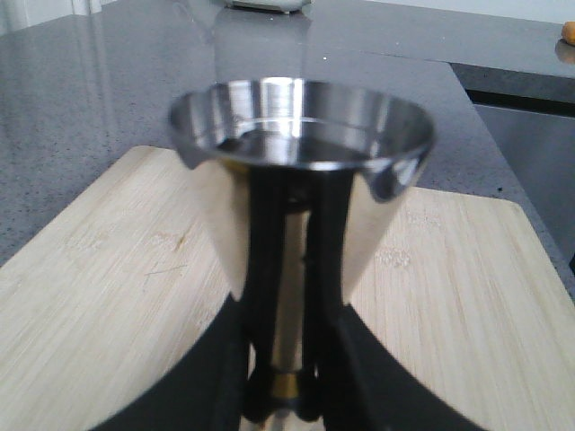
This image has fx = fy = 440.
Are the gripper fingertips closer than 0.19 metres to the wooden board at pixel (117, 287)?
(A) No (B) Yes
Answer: B
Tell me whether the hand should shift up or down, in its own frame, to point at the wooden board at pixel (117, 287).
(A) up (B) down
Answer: B
